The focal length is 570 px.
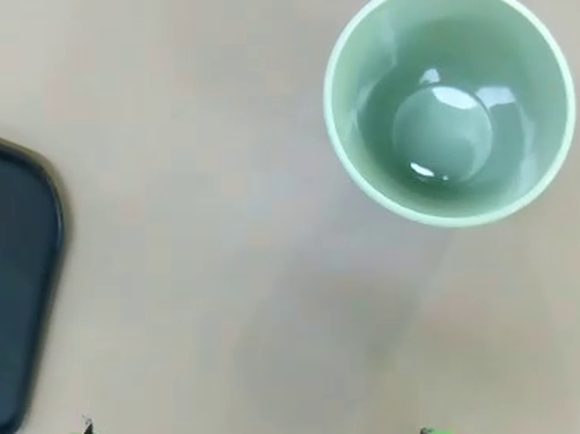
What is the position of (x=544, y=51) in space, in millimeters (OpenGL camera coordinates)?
(90, 61, -186)

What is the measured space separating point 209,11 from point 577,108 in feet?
0.804

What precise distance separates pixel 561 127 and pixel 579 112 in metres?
0.159

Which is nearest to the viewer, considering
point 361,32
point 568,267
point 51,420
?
point 361,32

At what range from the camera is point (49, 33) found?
40.5 cm

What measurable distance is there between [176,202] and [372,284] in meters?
0.142

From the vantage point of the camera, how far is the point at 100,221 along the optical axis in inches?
15.79

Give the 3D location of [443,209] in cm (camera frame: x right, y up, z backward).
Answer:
(6.1, 0.4, -22.5)

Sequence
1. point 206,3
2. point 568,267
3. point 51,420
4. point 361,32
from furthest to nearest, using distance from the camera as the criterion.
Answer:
point 51,420, point 206,3, point 568,267, point 361,32

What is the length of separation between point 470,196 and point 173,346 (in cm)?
23.5

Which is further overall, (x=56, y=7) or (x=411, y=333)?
(x=56, y=7)

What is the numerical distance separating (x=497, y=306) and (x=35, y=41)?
38.6 cm

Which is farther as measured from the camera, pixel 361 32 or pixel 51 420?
pixel 51 420

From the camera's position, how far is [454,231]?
13.51 inches

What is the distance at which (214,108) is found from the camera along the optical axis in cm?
37.6

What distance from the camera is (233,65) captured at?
37.1 centimetres

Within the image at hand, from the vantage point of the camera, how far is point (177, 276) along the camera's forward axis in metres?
0.389

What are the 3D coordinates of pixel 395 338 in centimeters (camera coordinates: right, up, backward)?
(6.8, -7.6, -35.5)

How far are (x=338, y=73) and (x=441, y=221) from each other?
0.209 ft

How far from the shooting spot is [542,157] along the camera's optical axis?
0.675 ft

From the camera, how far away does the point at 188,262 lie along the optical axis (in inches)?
15.20

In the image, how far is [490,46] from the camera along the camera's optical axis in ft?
0.785

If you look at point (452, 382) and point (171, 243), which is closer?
point (452, 382)
